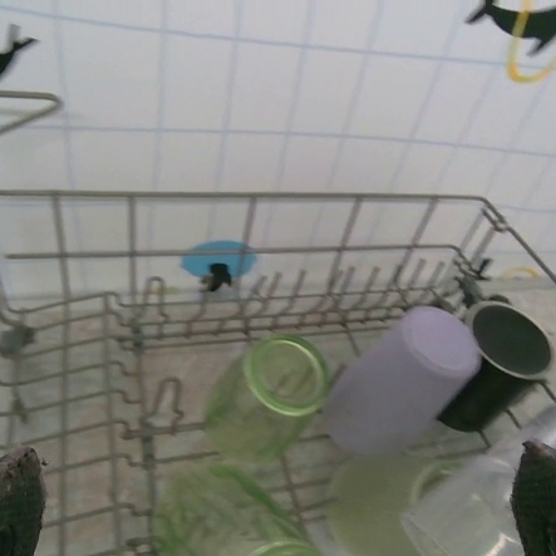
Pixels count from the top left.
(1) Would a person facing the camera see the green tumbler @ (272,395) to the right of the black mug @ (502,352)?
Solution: yes
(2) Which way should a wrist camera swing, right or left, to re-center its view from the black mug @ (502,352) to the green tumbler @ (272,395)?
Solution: left
